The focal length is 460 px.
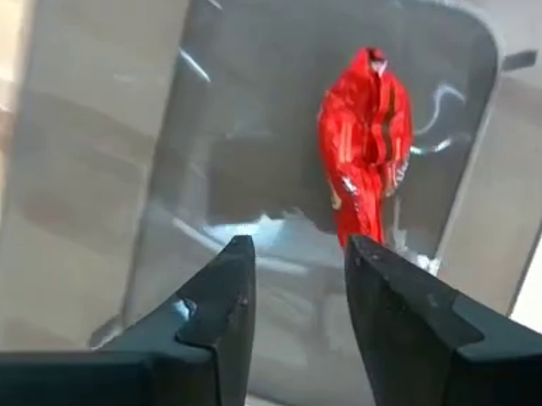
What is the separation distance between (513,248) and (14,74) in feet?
0.72

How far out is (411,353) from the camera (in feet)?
0.25

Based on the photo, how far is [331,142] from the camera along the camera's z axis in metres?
0.16

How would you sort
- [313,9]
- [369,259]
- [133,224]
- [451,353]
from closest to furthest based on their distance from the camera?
[451,353] → [369,259] → [313,9] → [133,224]

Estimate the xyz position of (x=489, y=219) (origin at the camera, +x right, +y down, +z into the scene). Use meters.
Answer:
(0.085, 0.006, 0.179)

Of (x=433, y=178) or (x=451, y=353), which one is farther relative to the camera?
(x=433, y=178)

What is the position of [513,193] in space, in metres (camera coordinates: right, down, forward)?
(0.094, -0.004, 0.176)

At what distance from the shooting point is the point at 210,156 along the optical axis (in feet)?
0.62

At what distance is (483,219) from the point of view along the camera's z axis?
17.9 cm

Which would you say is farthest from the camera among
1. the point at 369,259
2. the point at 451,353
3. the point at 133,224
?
the point at 133,224

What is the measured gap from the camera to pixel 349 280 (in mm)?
112

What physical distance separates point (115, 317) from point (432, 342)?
169mm

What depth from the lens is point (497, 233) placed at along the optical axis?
18.0 centimetres

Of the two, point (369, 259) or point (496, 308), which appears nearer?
point (369, 259)

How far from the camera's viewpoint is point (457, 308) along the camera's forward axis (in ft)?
0.24

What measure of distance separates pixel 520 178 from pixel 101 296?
0.18m

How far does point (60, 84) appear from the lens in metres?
0.19

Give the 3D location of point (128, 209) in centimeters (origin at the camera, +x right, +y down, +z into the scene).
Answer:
(-6.2, 0.3, 19.7)

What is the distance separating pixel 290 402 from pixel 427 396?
0.14 m

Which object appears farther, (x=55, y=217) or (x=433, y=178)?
(x=55, y=217)

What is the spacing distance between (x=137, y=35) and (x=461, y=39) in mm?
127

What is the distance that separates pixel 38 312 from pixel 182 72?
129 millimetres

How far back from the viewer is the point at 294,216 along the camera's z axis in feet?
0.62
